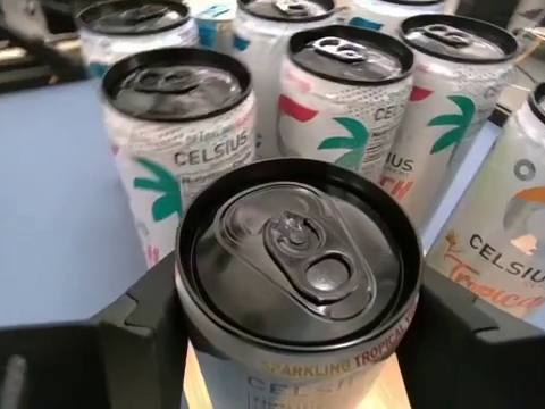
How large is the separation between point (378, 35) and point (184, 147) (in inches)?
4.31

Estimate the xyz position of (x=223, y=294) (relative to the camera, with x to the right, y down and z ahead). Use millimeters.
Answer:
(-11, 20, 81)

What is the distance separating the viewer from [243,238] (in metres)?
0.09

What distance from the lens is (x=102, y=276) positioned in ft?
0.96

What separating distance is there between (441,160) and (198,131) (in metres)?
0.13

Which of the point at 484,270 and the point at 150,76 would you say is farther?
the point at 484,270

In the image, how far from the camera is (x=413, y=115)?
0.590 ft

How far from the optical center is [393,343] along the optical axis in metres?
0.08

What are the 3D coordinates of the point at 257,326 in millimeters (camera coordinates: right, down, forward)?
(-3, 25, 77)

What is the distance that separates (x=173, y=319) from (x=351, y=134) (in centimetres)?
10.6

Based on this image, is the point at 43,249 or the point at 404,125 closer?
the point at 404,125

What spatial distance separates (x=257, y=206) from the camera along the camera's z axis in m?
0.10

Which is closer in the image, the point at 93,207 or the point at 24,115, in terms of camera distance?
the point at 93,207

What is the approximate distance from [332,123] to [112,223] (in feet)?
0.84

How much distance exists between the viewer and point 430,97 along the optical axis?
171 mm

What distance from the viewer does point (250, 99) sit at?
0.13 metres

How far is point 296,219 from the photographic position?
9.3 centimetres
